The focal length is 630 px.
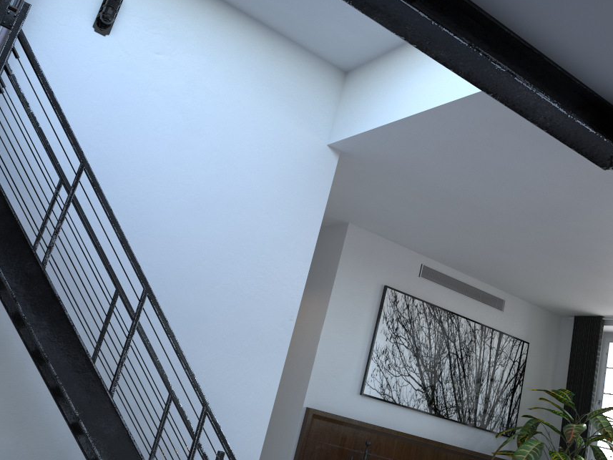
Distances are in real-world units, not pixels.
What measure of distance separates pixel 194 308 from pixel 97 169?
118cm

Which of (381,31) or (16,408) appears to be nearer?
(16,408)

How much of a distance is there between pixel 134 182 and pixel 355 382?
3882 mm

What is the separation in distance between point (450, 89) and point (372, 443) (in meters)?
4.53

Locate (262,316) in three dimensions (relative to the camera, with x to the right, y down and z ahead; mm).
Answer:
(-331, 655, 4836)

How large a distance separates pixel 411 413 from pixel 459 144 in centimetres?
406

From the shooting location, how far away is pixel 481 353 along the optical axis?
8.21m

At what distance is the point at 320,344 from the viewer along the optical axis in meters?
6.98

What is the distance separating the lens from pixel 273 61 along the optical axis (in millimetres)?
5067

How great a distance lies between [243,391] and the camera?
4702mm

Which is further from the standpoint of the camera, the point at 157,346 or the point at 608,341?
the point at 608,341

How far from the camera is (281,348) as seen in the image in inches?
193

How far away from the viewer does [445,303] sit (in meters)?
8.00

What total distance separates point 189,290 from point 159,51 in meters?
1.74

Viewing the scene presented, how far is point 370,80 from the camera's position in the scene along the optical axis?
5.03 meters

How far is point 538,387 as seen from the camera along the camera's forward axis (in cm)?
879

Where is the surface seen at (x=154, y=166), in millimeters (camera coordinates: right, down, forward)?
(-1074, -452, 4480)

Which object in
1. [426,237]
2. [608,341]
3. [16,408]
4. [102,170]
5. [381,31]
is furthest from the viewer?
[608,341]

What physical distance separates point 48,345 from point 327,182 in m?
2.69

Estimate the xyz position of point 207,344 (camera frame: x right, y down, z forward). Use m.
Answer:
(-0.71, 0.82, 4.58)

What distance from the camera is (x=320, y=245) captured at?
25.2 feet

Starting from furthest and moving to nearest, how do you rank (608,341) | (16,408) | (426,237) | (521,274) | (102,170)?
(608,341), (521,274), (426,237), (102,170), (16,408)

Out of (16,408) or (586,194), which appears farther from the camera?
(586,194)
